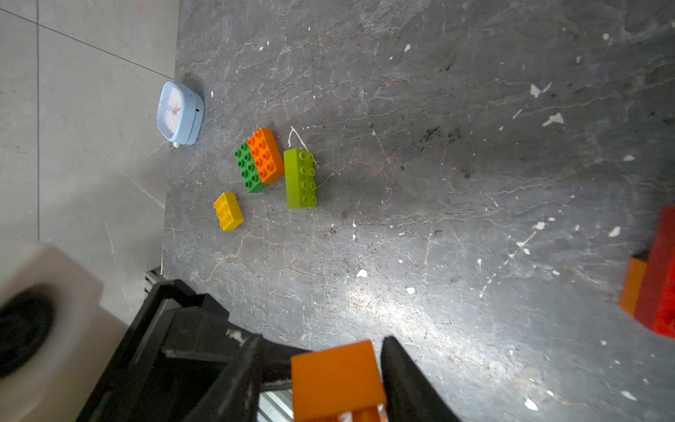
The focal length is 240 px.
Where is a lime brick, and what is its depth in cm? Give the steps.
Pixel: (300, 179)
Endpoints: (285, 179), (314, 177)
Apparent size = sqrt((314 - 285)**2 + (179 - 177)**2) = 29 px
Actual size ~ 3.5 cm
Distance from the camera = focal length * actual size / apparent size = 240 * 3.5 / 29 = 29.0 cm
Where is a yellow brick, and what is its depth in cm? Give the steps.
Pixel: (228, 211)
Endpoints: (222, 194), (234, 229)
Apparent size = sqrt((234 - 222)**2 + (229 - 194)**2) = 37 px
Actual size ~ 5.4 cm
Distance from the camera = focal length * actual size / apparent size = 240 * 5.4 / 37 = 35.0 cm
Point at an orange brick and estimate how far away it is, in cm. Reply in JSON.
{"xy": [337, 376], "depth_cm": 8.0}
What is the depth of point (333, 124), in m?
0.28
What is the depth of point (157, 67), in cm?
51.4
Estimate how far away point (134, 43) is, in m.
0.48
